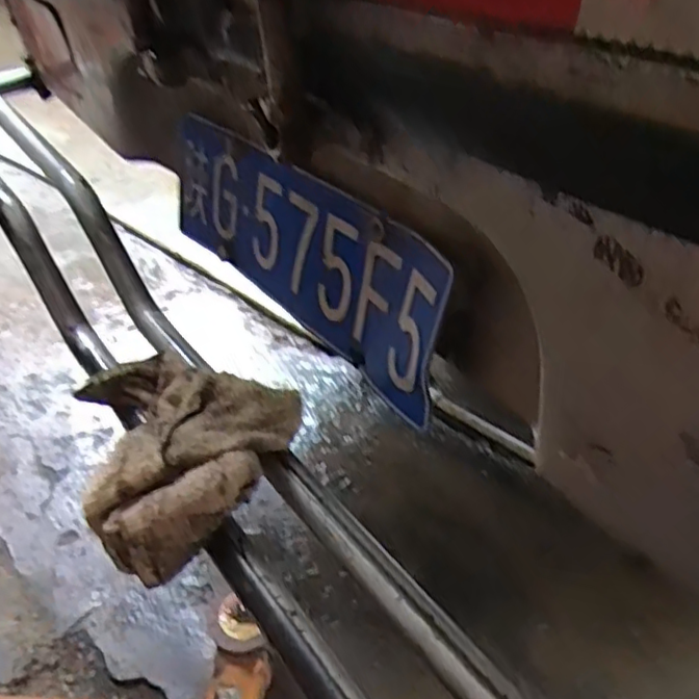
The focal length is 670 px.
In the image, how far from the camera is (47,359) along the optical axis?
145.4 cm

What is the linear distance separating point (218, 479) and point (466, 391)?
2.853ft

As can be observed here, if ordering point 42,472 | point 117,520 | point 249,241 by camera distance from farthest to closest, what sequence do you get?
point 42,472
point 249,241
point 117,520

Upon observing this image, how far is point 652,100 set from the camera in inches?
9.20

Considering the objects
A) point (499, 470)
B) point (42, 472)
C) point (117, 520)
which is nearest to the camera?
point (117, 520)

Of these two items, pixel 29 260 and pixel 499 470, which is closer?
pixel 29 260

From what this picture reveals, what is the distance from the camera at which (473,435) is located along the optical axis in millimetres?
1210

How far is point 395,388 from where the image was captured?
1.621ft

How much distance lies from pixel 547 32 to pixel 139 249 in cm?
154.0

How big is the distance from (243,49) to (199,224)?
0.881 feet

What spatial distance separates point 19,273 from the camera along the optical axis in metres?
1.75

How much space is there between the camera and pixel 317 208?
0.57m

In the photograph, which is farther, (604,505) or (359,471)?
(359,471)

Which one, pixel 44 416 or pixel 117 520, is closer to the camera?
pixel 117 520

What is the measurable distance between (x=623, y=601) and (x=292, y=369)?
0.71m

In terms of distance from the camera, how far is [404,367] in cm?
48.4

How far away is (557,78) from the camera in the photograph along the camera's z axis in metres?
0.26

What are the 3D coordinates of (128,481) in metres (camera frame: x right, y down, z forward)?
(-0.168, 0.100, 0.508)

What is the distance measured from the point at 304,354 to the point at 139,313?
2.196ft

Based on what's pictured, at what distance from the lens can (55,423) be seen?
4.198 ft

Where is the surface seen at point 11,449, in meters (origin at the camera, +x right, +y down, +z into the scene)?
(-0.619, 0.184, 1.228)

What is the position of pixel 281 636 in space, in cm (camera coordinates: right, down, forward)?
(-4.6, 19.4, 45.3)

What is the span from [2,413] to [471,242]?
1.18 meters
